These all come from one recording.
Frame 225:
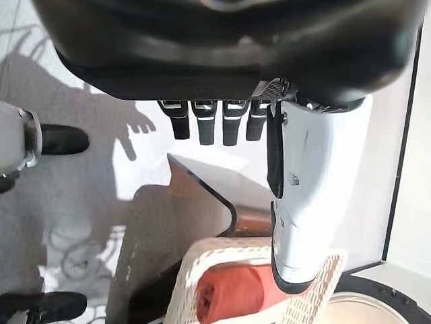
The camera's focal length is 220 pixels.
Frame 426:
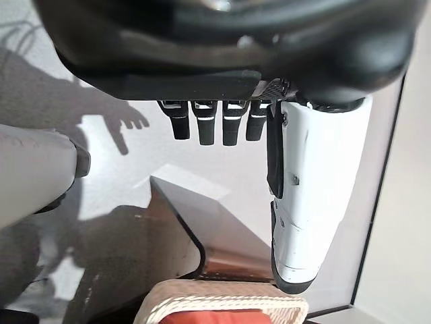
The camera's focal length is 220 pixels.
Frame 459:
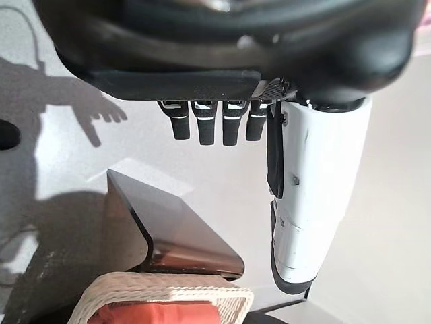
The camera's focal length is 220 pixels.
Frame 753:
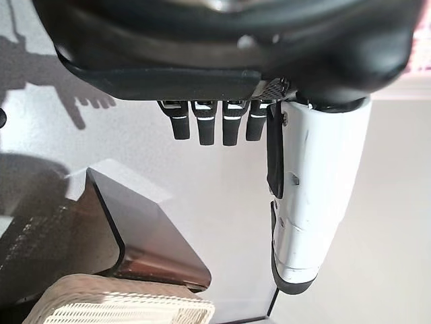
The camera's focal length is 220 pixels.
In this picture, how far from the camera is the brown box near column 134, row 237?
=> about 42.0 cm
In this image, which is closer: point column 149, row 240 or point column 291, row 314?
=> point column 149, row 240
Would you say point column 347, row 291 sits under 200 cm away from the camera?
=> yes
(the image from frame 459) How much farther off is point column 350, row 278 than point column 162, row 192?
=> about 55.7 cm
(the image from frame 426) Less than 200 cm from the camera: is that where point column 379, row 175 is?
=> yes
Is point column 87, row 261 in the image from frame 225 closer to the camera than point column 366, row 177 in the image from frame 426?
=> yes
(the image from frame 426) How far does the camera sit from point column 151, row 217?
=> about 65.5 cm
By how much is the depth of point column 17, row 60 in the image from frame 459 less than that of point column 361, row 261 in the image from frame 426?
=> 89.9 cm
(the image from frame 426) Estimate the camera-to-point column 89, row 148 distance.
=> about 54.7 cm
